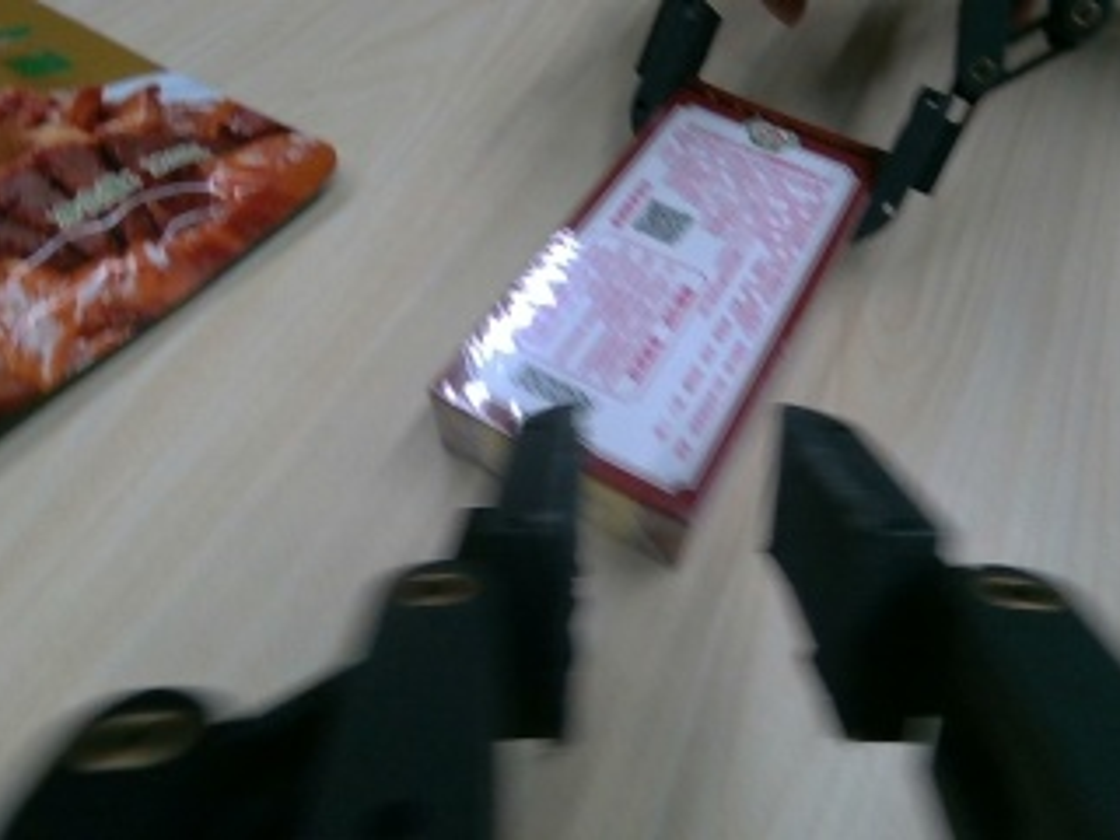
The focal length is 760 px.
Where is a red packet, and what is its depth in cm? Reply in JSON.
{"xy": [635, 327], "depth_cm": 16.4}
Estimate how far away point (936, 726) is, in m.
0.071
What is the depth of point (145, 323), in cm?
18.0
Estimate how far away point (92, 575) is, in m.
0.148
